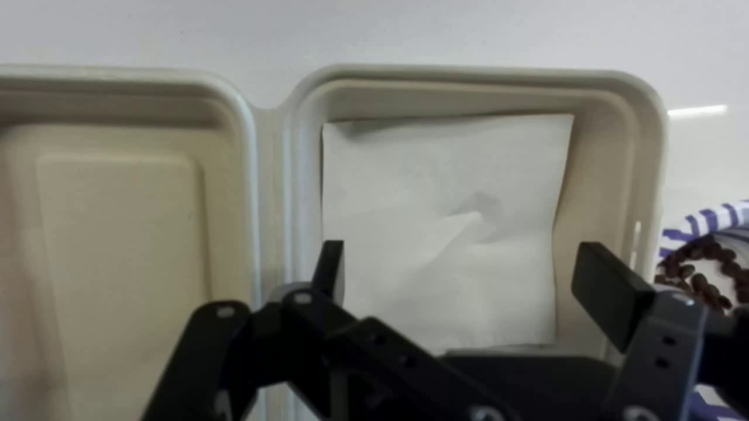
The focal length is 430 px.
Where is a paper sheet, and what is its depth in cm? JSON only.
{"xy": [443, 185], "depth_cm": 21.2}
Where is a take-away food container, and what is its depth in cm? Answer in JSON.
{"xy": [162, 218], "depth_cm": 20.8}
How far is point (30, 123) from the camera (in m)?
0.192
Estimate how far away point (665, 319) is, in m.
0.101
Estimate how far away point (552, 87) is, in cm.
16.9
